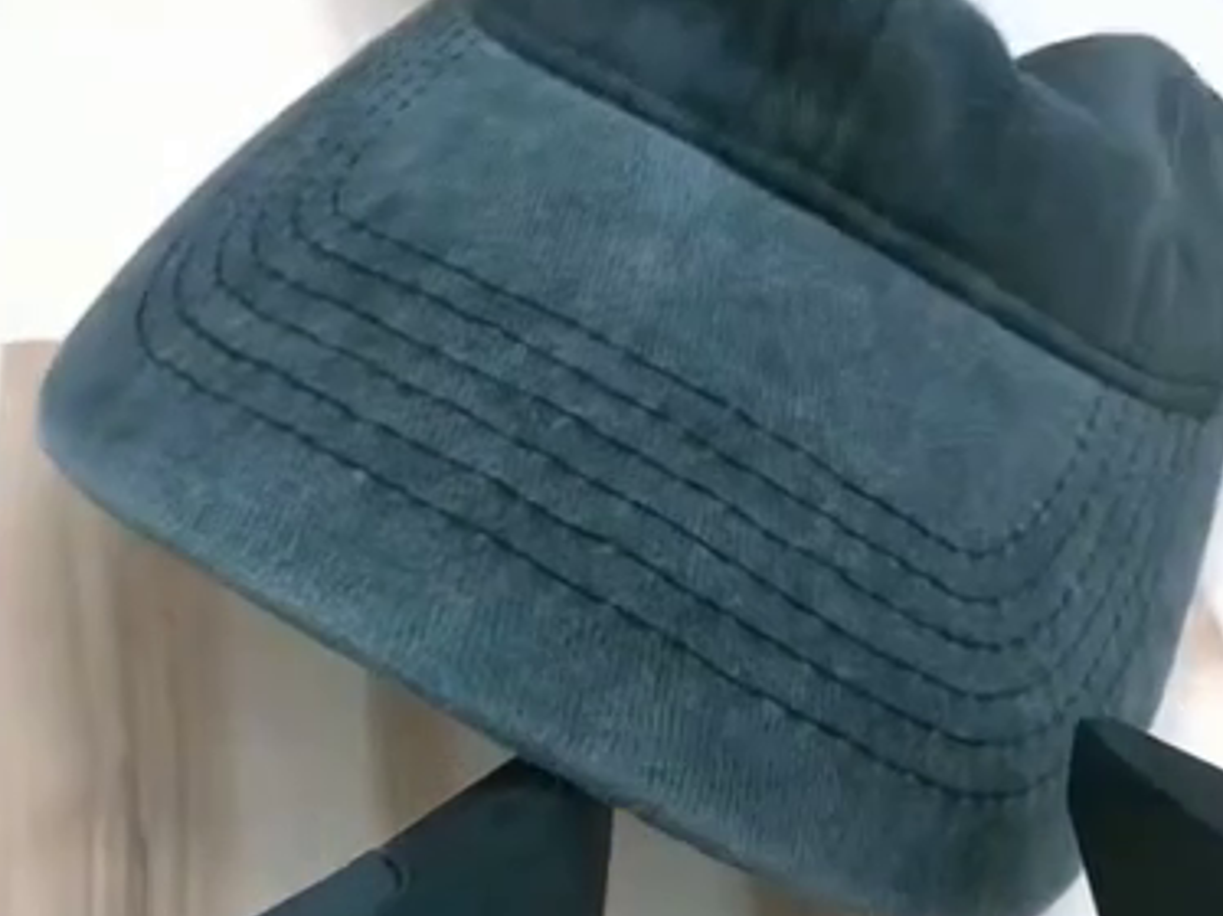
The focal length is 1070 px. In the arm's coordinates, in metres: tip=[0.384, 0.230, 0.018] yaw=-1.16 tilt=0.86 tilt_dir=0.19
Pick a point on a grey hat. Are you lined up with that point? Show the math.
Grey hat: pixel (678, 364)
Where the gripper would land, going straight down: (845, 752)
Gap right in the picture ≈ -0.021 m
Gap up in the picture ≈ 0.040 m
Picture right, in the arm's axes = (cos(yaw), sin(yaw)) = (cos(-1.16), sin(-1.16)) = (0.399, -0.917)
Picture up, in the arm's axes = (-sin(yaw), cos(yaw)) = (0.917, 0.399)
Move = gap right · picture right + gap up · picture up = -0.021 · (0.399, -0.917) + 0.040 · (0.917, 0.399) = (0.028, 0.035) m
Goal = tip + move = (0.384, 0.230) + (0.028, 0.035) = (0.412, 0.265) m
Length of the move = √(0.028² + 0.035²) = 0.045 m
Lined up (within 0.02 m)? 0.045 ≥ 0.02, so no
